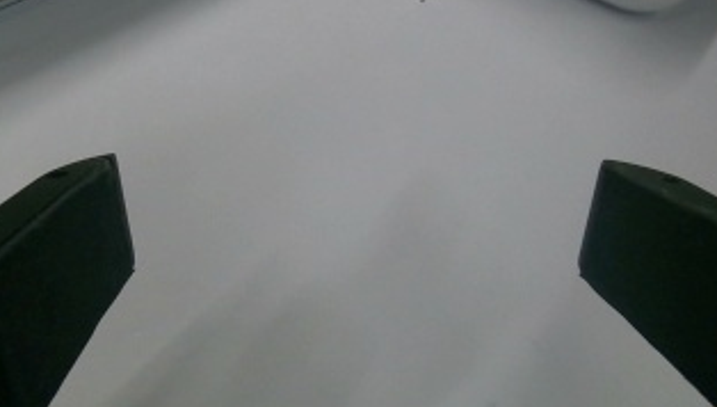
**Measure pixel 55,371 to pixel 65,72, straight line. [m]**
0.135

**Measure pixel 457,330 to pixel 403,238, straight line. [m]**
0.031

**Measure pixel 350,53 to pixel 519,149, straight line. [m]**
0.074

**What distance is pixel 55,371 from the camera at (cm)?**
7.0

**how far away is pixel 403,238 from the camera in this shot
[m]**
0.155

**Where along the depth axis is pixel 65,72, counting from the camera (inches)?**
6.6

